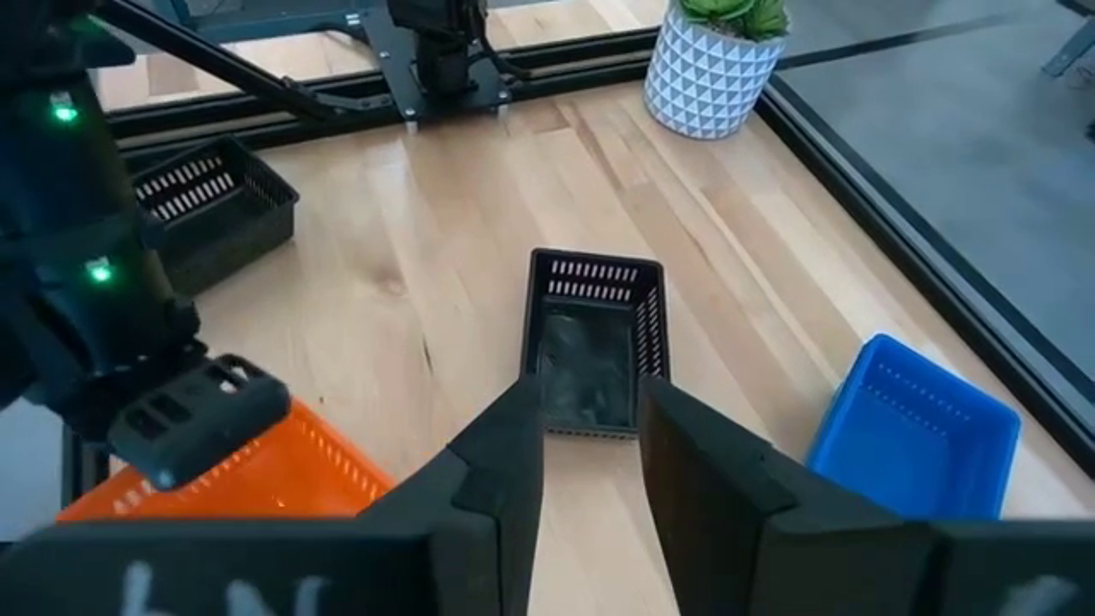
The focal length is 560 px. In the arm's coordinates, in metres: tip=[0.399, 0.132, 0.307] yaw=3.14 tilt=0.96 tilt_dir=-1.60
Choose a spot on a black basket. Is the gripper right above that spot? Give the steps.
Black basket: pixel (596, 343)
Where the gripper would land: (535, 600)
Gap right in the image: about 0.052 m
Gap up in the image: about 0.202 m
Image right, in the arm's axes = (cos(yaw), sin(yaw)) = (cos(3.14), sin(3.14)) = (-1.000, 0.002)
Image up, in the arm's axes = (-sin(yaw), cos(yaw)) = (-0.002, -1.000)
Move = gap right * image right + gap up * image up = 0.052 * (-1.000, 0.002) + 0.202 * (-0.002, -1.000) = (-0.052, -0.202) m
Goal = tip + move = (0.399, 0.132) + (-0.052, -0.202) = (0.347, -0.070) m
Distance to move = sqrt((-0.052)^2 + (-0.202)^2) = 0.209 m
Lined up (within 0.02 m)? 0.209 >= 0.02, so no
